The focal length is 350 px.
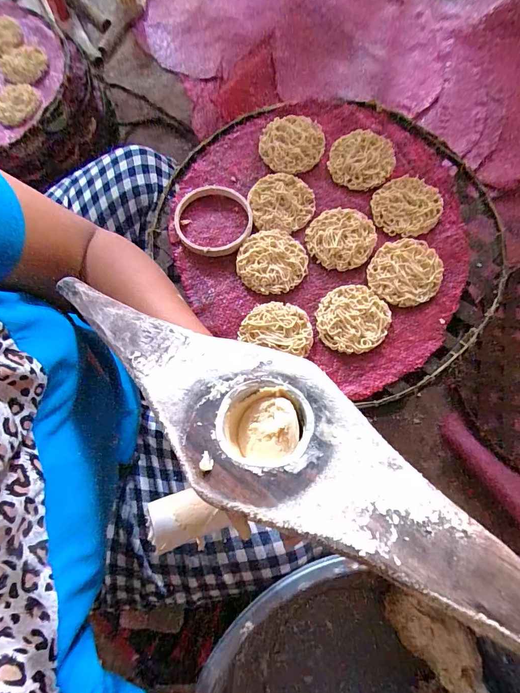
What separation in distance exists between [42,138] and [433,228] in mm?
639

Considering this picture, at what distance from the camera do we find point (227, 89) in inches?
29.53

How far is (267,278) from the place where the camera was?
39.3 cm

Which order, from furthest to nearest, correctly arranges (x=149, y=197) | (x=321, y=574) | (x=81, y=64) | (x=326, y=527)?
(x=81, y=64) > (x=149, y=197) > (x=321, y=574) > (x=326, y=527)

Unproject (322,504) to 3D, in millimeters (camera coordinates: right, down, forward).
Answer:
(22, 56, 124)

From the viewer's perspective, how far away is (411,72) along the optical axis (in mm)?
695

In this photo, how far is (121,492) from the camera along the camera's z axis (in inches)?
14.70

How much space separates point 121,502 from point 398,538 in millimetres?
336

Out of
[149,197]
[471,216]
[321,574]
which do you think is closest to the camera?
[321,574]

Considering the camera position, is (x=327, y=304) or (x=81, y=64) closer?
(x=327, y=304)

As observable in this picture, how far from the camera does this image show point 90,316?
0.182 metres

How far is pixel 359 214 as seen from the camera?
41.7 cm

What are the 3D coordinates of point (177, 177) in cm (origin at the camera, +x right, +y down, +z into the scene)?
(-10.1, -20.7, 44.5)

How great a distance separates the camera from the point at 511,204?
2.179 feet

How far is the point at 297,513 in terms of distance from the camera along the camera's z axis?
12.3cm

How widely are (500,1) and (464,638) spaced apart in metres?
1.111

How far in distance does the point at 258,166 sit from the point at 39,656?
19.15 inches

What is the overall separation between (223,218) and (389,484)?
1.228 feet

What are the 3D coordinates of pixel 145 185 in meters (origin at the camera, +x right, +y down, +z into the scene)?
(-0.146, -0.204, 0.462)

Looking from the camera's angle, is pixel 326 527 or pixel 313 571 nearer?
pixel 326 527

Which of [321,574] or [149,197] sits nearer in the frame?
[321,574]

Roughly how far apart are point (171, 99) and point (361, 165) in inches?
24.06

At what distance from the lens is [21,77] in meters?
0.593
